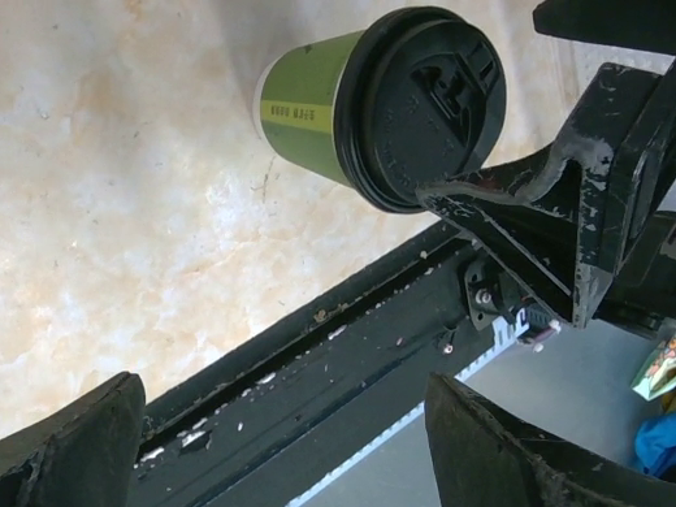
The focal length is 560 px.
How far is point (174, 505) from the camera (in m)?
0.394
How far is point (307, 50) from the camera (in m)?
0.288
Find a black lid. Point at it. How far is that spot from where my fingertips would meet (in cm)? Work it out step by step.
Where the fingertips would meet: at (282, 385), depth ≈ 14.9 cm
Black lid: at (420, 109), depth ≈ 24.4 cm
Ahead = object depth − fingertip depth = 24.4 − 14.9 = 9.5 cm
Right of the fingertips ≈ 6.0 cm
Down from the fingertips ≈ -10.8 cm
Straight-line distance = √(ahead² + right² + down²) = √(9.5² + 6.0² + (-10.8)²) = 15.6 cm
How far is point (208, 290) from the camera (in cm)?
35.5
